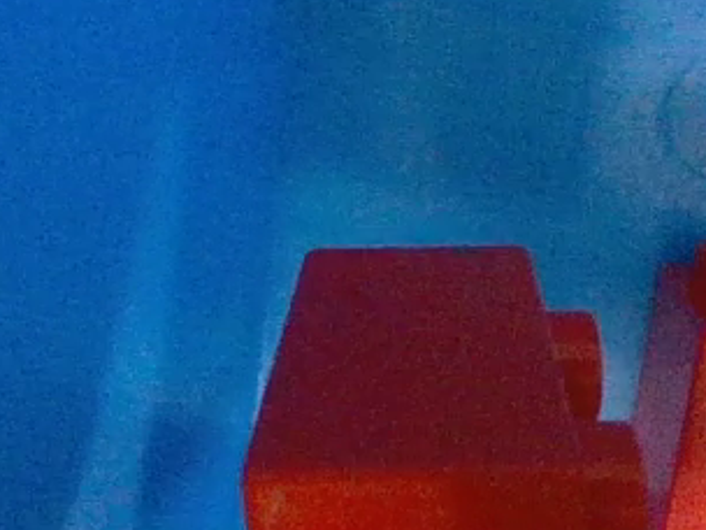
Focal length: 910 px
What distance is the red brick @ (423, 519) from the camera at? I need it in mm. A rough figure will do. 55 mm
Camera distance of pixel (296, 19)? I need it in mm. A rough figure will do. 127 mm
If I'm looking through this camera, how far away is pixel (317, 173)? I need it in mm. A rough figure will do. 133 mm
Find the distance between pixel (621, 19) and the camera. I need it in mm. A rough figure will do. 120 mm
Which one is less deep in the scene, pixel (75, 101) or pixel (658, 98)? pixel (75, 101)
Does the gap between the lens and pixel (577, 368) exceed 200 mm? no
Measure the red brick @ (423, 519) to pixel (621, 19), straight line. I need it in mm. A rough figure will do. 88 mm
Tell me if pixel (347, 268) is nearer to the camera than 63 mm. no
